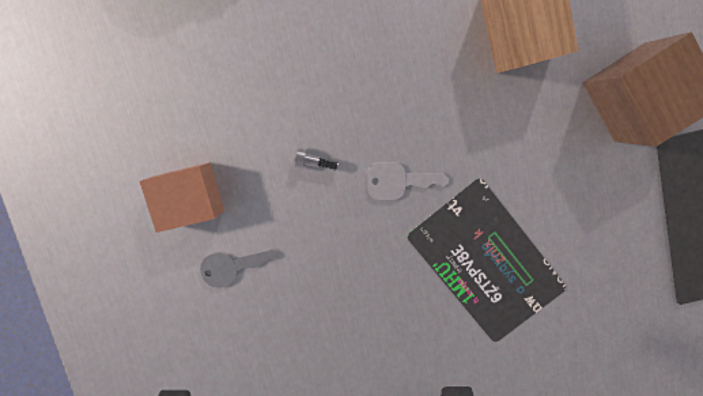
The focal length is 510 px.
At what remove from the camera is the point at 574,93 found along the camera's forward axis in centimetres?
28.1

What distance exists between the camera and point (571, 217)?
11.53 inches

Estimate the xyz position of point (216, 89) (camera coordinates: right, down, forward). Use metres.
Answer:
(-0.073, -0.059, 0.279)

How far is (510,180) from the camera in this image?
28.9 cm

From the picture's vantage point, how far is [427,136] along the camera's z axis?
0.284m

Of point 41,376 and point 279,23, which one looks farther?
point 41,376

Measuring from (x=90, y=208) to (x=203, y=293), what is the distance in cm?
7.8

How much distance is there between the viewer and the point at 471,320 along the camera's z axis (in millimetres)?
303

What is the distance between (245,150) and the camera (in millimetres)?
284

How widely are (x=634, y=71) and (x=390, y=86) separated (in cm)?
11.8

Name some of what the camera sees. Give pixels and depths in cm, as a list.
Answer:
- bolt (312,161): 27.7 cm
- card (487,260): 29.6 cm
- key (231,266): 29.2 cm
- block (182,198): 26.6 cm

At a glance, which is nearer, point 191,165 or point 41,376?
point 191,165

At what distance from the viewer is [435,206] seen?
0.954 ft

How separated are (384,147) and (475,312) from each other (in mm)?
111

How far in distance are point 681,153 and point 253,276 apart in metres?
0.250

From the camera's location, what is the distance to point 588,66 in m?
0.279

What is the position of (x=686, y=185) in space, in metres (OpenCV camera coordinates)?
(0.188, -0.007, 0.287)
